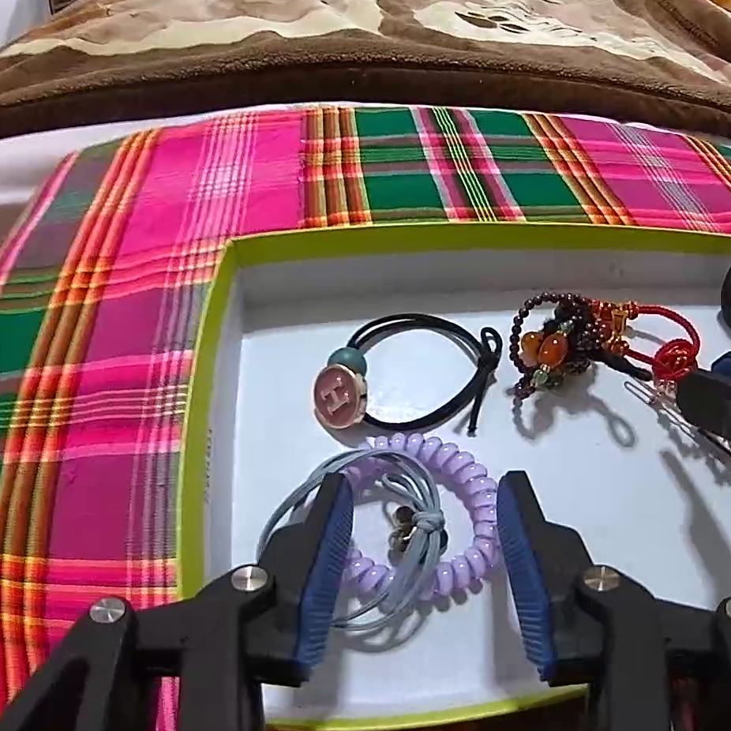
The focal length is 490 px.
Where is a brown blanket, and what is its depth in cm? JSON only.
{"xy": [602, 33], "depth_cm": 77.4}
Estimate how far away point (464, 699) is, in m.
0.108
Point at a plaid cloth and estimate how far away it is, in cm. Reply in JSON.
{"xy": [41, 485], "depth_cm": 12.8}
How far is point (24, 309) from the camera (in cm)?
16.9
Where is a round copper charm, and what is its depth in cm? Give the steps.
Position in the image: (339, 392)
Edge pixels: (339, 365), (339, 429)
Apparent size = 429 − 365 = 64 px
True size ≈ 2.0 cm
Distance from the camera = focal length × true size / apparent size = 490 × 2.0 / 64 = 15.3 cm
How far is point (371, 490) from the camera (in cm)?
14.2
